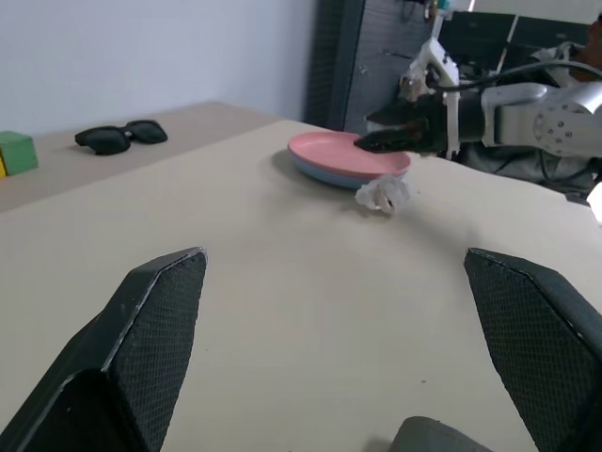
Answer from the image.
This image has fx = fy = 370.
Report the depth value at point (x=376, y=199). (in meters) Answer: 0.454 meters.
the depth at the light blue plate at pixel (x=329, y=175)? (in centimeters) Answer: 50.2 centimeters.
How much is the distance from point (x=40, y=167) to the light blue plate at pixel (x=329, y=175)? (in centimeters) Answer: 37.2 centimeters.
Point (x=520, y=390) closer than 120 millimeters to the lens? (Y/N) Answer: Y.
